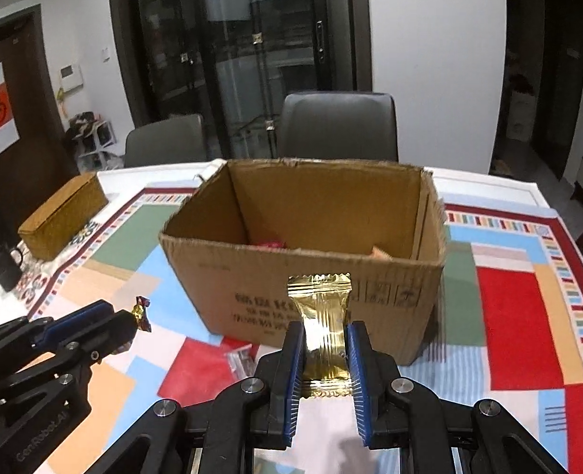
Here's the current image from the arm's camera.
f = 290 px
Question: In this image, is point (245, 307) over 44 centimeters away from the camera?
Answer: nope

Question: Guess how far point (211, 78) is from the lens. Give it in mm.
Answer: 1474 millimeters

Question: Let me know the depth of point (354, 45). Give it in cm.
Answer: 106.5 centimeters

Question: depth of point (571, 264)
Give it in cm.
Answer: 30.3 centimeters

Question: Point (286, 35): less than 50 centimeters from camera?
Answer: nope

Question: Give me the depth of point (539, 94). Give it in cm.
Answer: 202.3 centimeters

